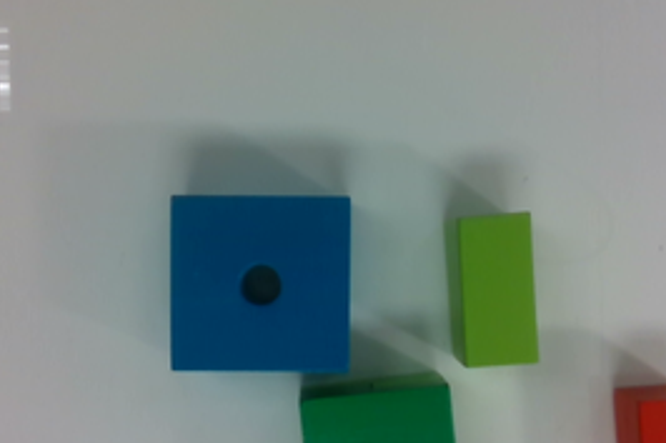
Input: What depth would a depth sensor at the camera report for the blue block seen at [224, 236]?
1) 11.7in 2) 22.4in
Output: 1) 11.7in
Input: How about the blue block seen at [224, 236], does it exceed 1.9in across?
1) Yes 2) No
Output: 1) Yes
